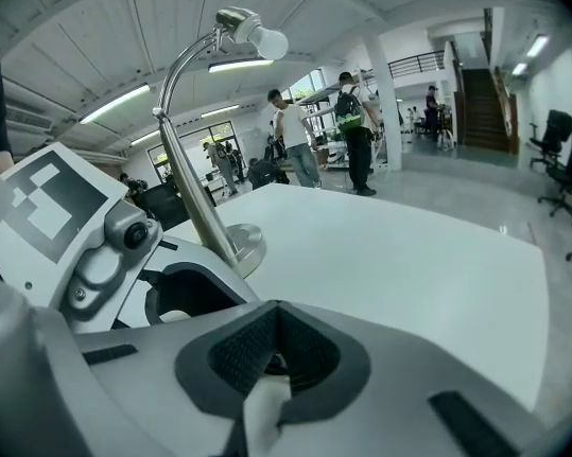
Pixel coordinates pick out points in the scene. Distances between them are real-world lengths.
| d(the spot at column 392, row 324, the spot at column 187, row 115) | 5.56 m. |
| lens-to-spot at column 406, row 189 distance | 2.00 m. |
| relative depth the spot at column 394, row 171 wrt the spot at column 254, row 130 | -2.11 m. |
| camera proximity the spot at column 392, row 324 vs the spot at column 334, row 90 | The spot at column 392, row 324. |
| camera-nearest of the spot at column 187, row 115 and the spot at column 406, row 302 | The spot at column 406, row 302. |
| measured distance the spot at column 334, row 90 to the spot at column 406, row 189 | 2.60 m. |
